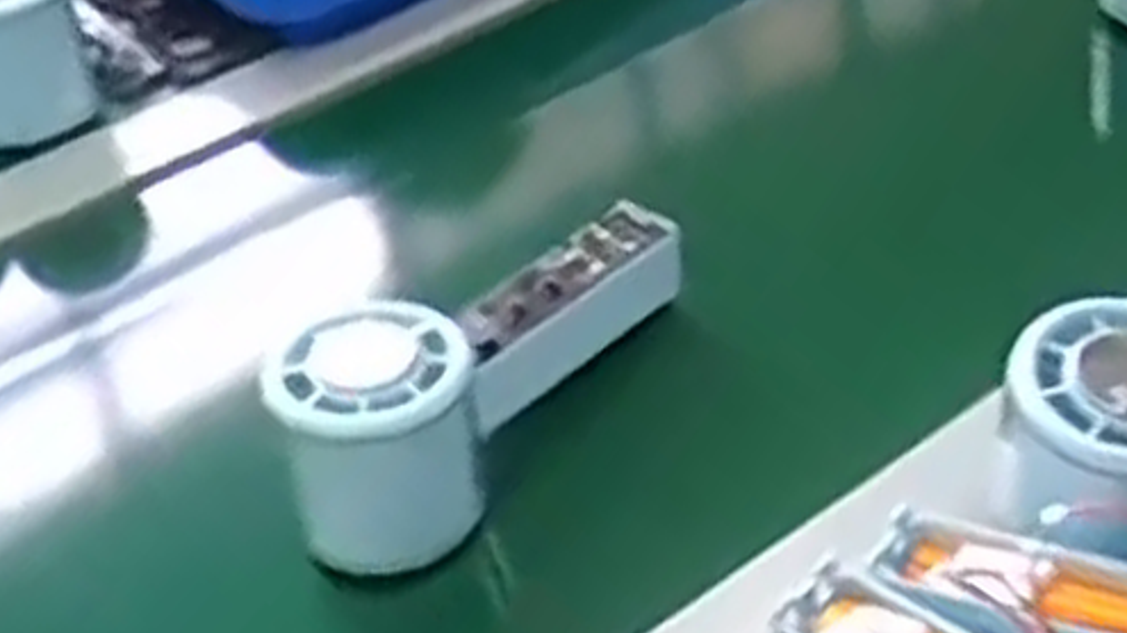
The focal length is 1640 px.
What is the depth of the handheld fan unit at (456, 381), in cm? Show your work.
Edge pixels: (262, 405), (681, 238)
Real span ≈ 13.7 cm
Span in the image = √((681 - 262)² + (405 - 238)²) = 451 px
Depth = focal length · real span / span in the image = 1640 · 13.7 / 451 = 49.8 cm
